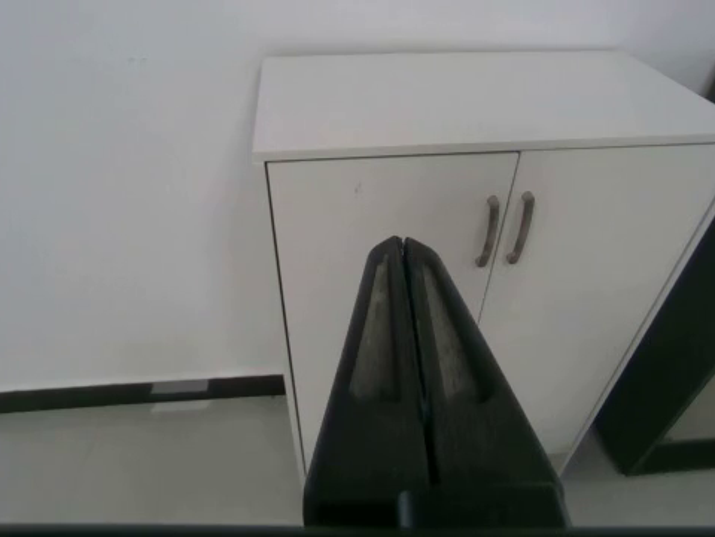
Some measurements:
Distance from camera: which is greater, pixel (27, 404) or pixel (587, 345)? Reply in plain English.

I think pixel (27, 404).

Pixel (335, 264) or pixel (105, 479), which one's closer? Reply in plain English.

I'd say pixel (335, 264).

What's the additional depth of pixel (709, 325) compared with pixel (513, 236)? Round it. Reply in plain English.

Close to 8 inches.

Checking: how far is pixel (475, 91) from my camera right now? Round it. Reply in plain English.

Approximately 21 inches.

